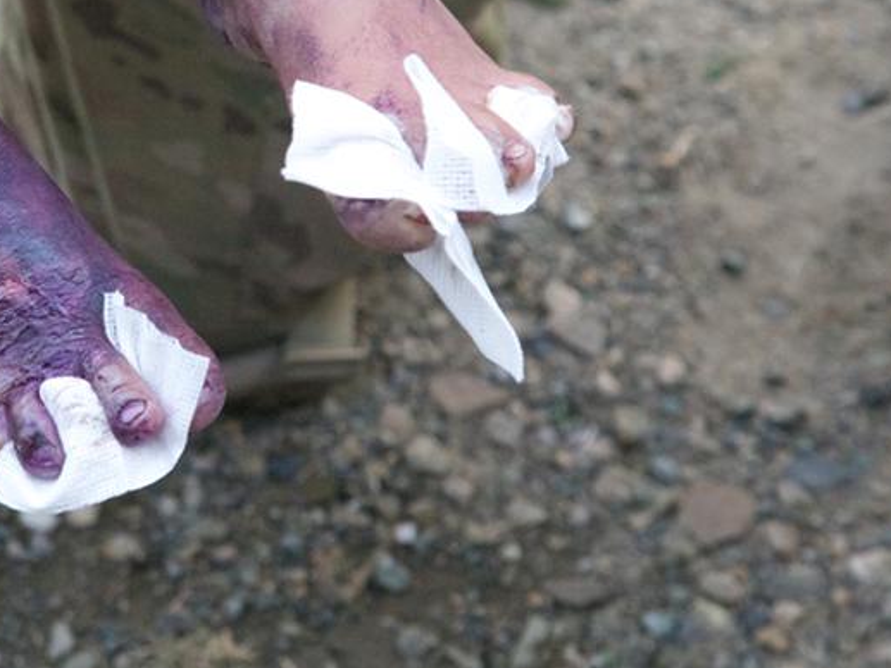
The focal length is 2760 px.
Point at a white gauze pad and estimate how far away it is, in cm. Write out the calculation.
Position in the image: (436, 183)
Endpoints: (295, 83), (523, 348)
Size in pixels = √((523 − 295)² + (348 − 83)²) = 350 px
Real size ≈ 10.8 cm
Distance = focal length × real size ÷ size in pixels = 2760 × 10.8 ÷ 350 = 85.2 cm
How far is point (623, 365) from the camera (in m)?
1.23
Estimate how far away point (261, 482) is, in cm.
120.6
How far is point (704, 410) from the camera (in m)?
1.21
